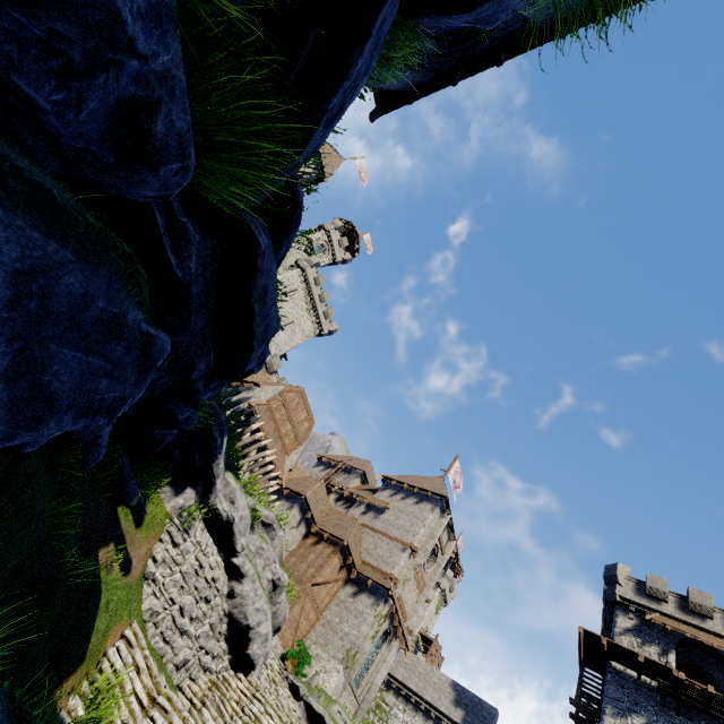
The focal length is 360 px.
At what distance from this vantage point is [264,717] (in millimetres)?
12359

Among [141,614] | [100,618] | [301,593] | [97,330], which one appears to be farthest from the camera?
[301,593]

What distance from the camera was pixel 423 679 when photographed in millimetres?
33125

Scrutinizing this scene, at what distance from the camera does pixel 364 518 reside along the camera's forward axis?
102 ft

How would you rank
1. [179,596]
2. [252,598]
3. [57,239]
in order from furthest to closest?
1. [252,598]
2. [179,596]
3. [57,239]

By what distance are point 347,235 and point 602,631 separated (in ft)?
201

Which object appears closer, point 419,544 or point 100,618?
point 100,618

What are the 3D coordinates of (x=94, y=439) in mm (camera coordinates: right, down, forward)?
(-3880, 1124, 5250)

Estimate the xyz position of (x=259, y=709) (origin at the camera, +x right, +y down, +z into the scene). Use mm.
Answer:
(-3529, 11989, 12477)

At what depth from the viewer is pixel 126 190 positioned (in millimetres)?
2822

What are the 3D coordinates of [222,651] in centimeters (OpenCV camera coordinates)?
(-492, 1019, 1276)

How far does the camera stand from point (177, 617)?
417 inches

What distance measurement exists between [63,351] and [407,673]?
43.6 m

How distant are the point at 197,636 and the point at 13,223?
14127 millimetres

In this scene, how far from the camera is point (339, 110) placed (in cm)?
393

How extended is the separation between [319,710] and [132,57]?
83.9 ft

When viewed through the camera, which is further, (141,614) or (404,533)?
(404,533)

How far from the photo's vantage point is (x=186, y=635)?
440 inches

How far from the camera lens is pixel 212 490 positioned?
444 inches

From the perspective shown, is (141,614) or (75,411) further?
(141,614)

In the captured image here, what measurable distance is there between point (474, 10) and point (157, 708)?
13572 mm

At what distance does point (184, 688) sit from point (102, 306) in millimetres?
14616

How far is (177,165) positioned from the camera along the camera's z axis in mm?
2557
